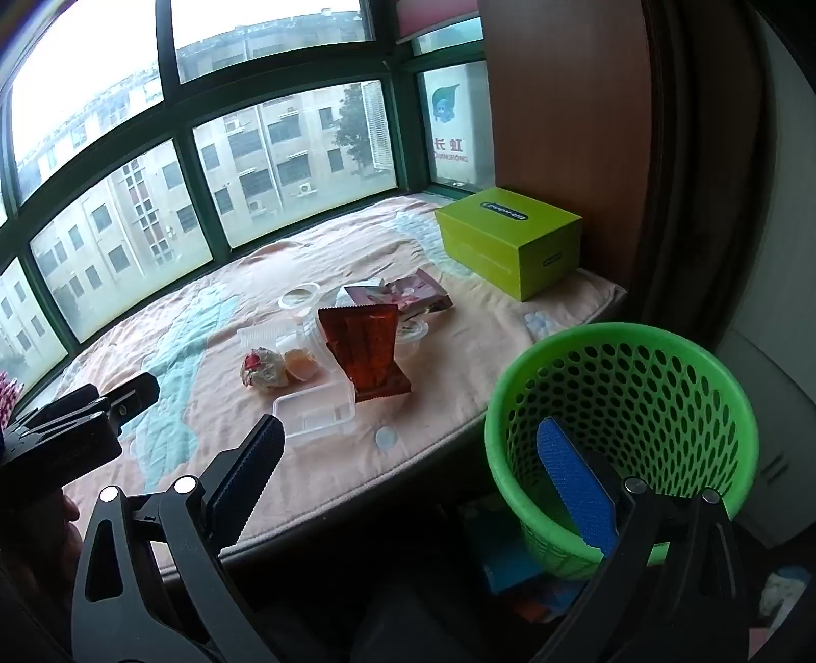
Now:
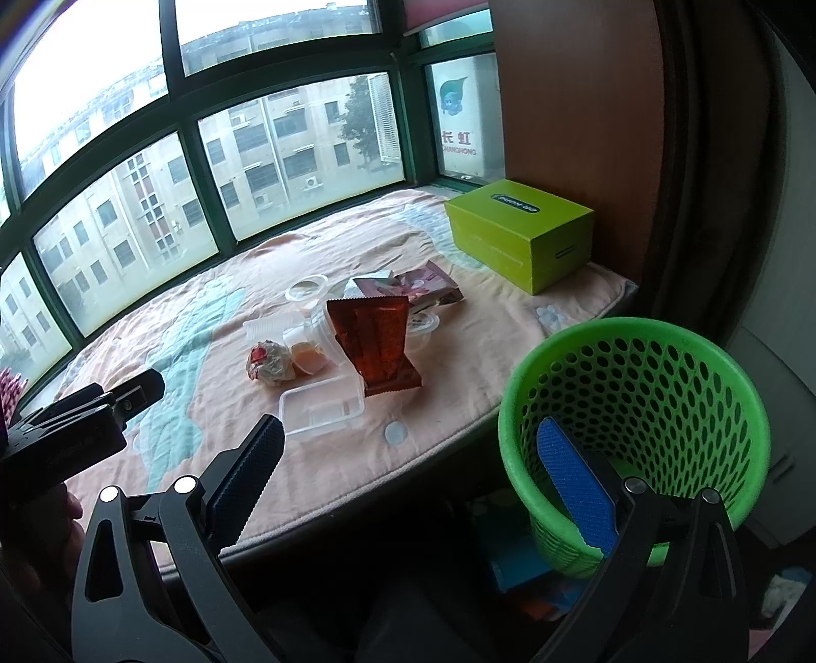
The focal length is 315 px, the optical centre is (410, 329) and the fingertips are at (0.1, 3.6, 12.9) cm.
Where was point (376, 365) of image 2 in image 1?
[366, 372]
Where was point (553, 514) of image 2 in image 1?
[538, 516]
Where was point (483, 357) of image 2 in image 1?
[471, 363]
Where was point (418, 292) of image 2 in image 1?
[408, 300]
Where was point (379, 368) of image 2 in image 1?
[369, 375]
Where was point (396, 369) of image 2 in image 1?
[386, 376]
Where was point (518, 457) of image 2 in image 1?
[504, 461]
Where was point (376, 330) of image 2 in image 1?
[365, 337]
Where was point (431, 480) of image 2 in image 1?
[421, 484]
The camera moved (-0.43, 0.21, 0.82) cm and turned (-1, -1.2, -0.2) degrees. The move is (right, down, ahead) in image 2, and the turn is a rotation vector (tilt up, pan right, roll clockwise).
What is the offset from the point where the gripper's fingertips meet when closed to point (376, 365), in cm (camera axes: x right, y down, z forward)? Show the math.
In image 1: (366, 372)
Lens distortion: small
Without the rotation = (366, 372) rotated by (1, 1.2, 0.2) degrees = (373, 366)
Shift in x = 373 - 376 = -3 px, too small to triangulate
Depth ≈ 28.8 cm
Right of the camera = (x - centre x) * depth / focal length = (376 - 410) * 28.8 / 315 = -3.1 cm
Down from the camera = (y - centre y) * depth / focal length = (365 - 329) * 28.8 / 315 = 3.3 cm
Offset = (right, down, depth) - fingertips = (-3.1, 3.3, 28.8) - (0.1, 3.6, 12.9) = (-3.2, -0.3, 15.9) cm
Between the fingers? no
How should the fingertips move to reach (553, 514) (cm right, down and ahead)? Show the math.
In image 1: (538, 516)
Lens distortion: too large to triangulate
Depth ≈ 16.1 cm
Right of the camera ≈ 9.1 cm
Down from the camera ≈ 11.8 cm
Offset = (right, down, depth) - fingertips = (9.1, 11.8, 16.1) - (0.1, 3.6, 12.9) = (9.0, 8.2, 3.2) cm
Between the fingers? no
